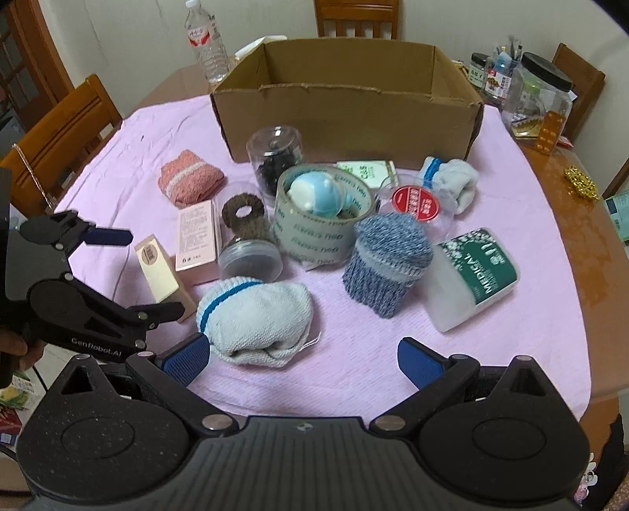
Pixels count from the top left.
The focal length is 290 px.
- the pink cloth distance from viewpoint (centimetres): 21.4
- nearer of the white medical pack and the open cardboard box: white medical pack
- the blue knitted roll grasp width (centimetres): 5.2
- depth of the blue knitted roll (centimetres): 18.5
